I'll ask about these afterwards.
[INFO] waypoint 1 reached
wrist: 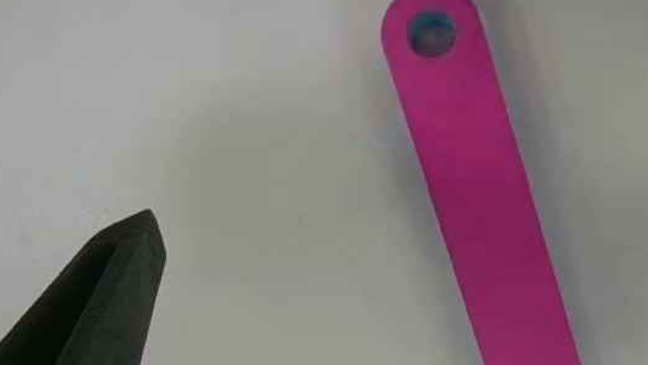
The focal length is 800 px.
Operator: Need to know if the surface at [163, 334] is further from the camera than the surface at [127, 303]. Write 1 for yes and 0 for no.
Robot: 1
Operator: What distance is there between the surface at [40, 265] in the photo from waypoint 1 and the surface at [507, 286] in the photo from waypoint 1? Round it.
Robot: ~4 inches
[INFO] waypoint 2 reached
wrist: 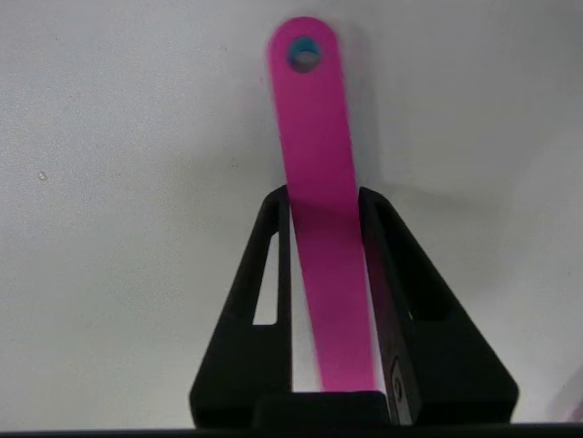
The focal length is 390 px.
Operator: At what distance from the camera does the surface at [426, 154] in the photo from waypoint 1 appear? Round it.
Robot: ~6 inches
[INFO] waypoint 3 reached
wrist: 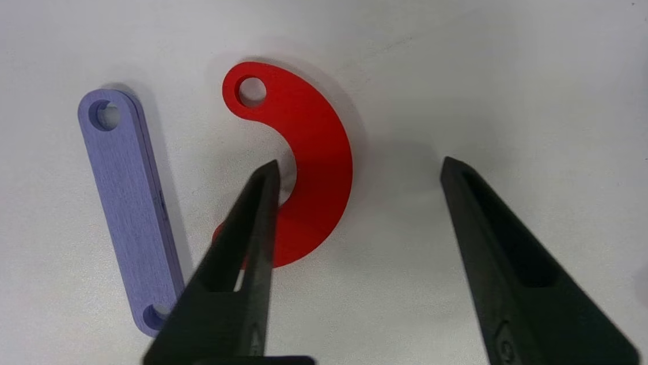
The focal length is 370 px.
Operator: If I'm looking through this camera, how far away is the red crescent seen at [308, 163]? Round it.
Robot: ~5 inches
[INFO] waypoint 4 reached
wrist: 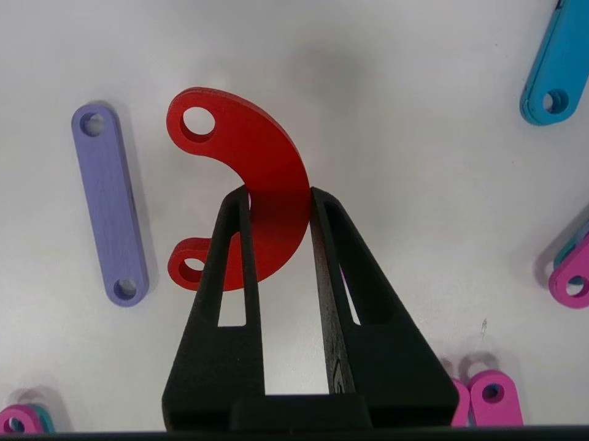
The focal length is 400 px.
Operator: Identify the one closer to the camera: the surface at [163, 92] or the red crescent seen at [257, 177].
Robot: the red crescent seen at [257, 177]
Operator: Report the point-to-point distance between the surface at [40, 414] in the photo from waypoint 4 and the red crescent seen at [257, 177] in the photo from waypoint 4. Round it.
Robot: ~6 inches
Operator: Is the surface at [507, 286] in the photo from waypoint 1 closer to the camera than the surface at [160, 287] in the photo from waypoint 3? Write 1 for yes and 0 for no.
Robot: 0
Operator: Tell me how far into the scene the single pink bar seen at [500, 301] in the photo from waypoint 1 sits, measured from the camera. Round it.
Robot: ~6 inches
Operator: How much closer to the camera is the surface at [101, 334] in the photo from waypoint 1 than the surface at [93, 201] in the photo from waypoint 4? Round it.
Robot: 2 inches
